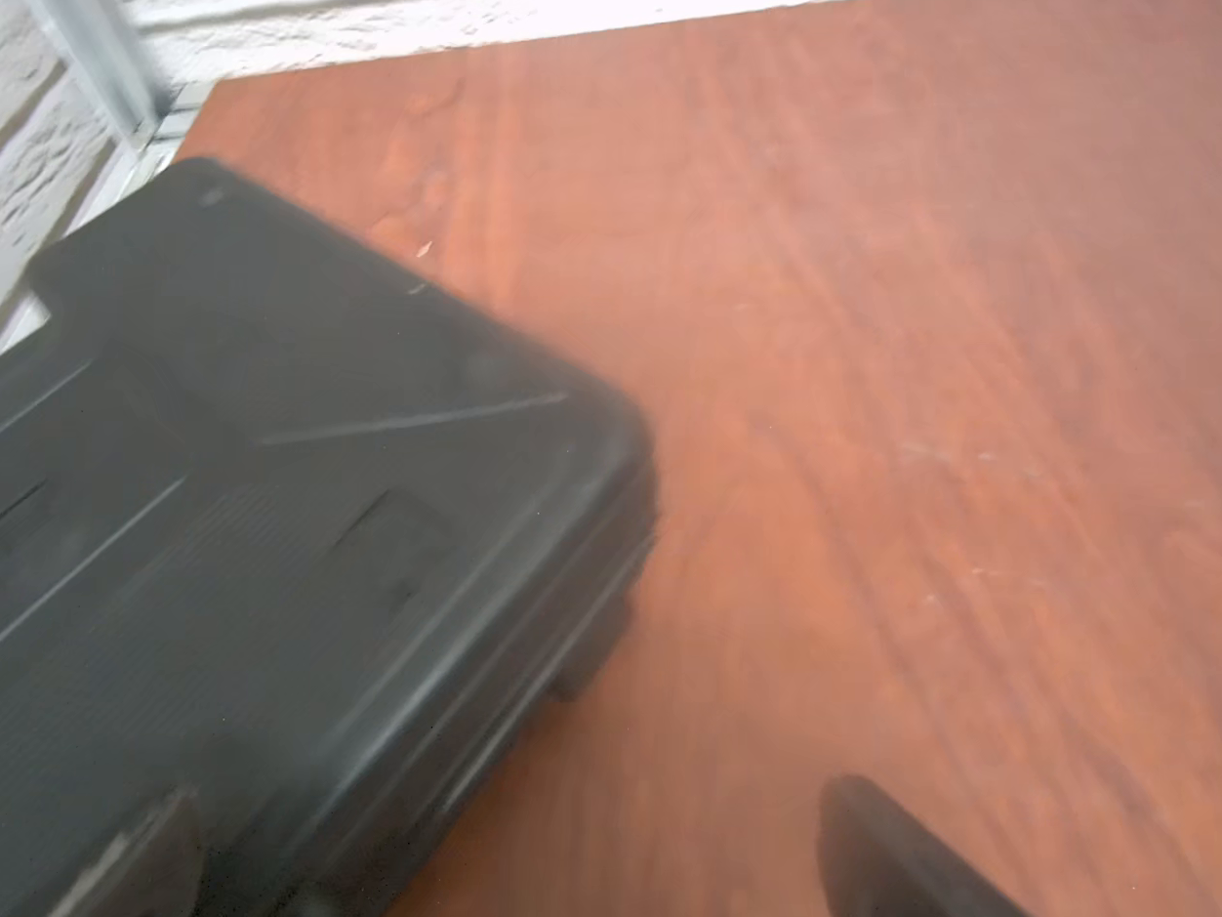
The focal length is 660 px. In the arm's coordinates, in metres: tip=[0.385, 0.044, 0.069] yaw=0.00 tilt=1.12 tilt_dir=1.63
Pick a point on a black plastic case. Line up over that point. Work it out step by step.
Black plastic case: pixel (239, 553)
Where the gripper would land: (548, 859)
Error right in the image: about -0.057 m
Error up in the image: about 0.045 m
Image right, in the arm's axes = (cos(yaw), sin(yaw)) = (cos(0.00), sin(0.00)) = (1.000, 0.000)
Image up, in the arm's axes = (-sin(yaw), cos(yaw)) = (0.000, 1.000)
Move = error right * image right + error up * image up = -0.057 * (1.000, 0.000) + 0.045 * (0.000, 1.000) = (-0.057, 0.045) m
Goal = tip + move = (0.385, 0.044) + (-0.057, 0.045) = (0.328, 0.089) m
Distance to move = sqrt((-0.057)^2 + 0.045^2) = 0.073 m
Lined up already (within 0.02 m)? 0.073 >= 0.02, so no
